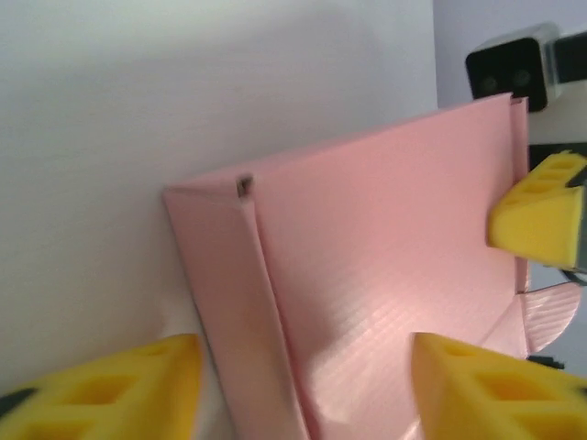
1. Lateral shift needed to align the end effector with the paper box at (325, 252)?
0.6cm to the right.
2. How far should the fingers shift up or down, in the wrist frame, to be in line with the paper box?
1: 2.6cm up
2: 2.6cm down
1
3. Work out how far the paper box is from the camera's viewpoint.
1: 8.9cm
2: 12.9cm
1
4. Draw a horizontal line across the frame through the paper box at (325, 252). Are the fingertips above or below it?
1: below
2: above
1
